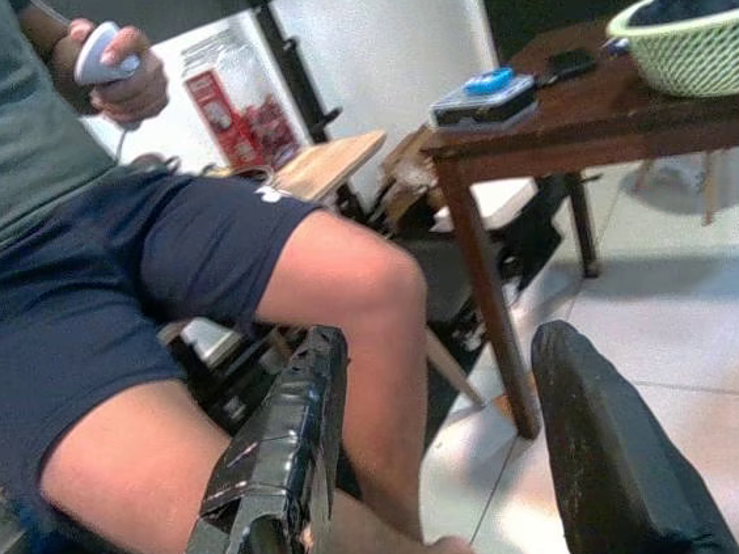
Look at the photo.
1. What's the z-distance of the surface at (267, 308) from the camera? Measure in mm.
582 millimeters
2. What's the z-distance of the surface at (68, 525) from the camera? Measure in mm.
412 millimeters
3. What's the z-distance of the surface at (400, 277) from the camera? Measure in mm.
560 millimeters
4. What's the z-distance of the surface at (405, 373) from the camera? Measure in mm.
582 millimeters
